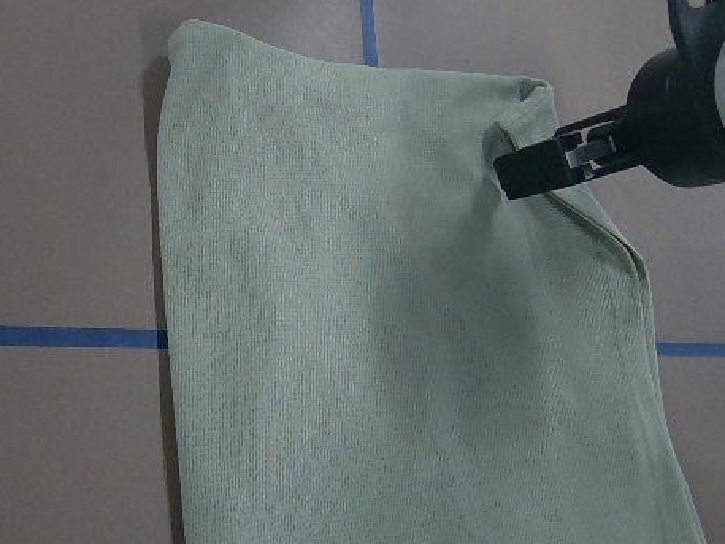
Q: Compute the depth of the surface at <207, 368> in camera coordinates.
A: Around 39 centimeters.
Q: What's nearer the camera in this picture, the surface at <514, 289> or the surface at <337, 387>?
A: The surface at <337, 387>.
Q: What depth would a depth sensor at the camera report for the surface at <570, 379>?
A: Around 49 centimeters.
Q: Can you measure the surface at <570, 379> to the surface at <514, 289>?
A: Around 7 centimeters.
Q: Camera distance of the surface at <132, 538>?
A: Around 36 centimeters.
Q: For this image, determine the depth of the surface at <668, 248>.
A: Around 58 centimeters.
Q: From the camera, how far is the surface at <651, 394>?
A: Around 52 centimeters.
